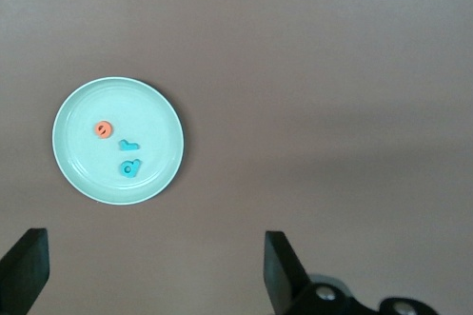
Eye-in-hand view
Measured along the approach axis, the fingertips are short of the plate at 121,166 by 407 millimeters.
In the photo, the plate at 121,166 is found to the left of the gripper.
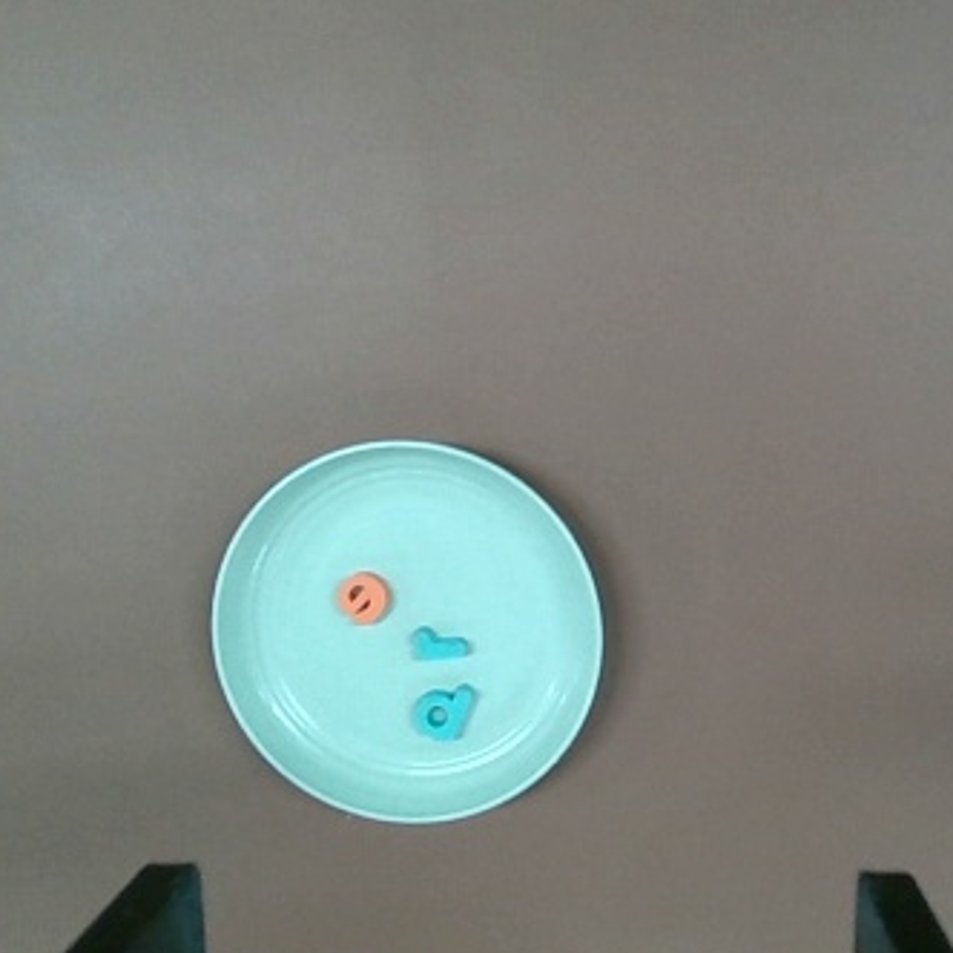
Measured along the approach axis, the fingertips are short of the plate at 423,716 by 410 millimeters.
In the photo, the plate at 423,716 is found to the left of the gripper.
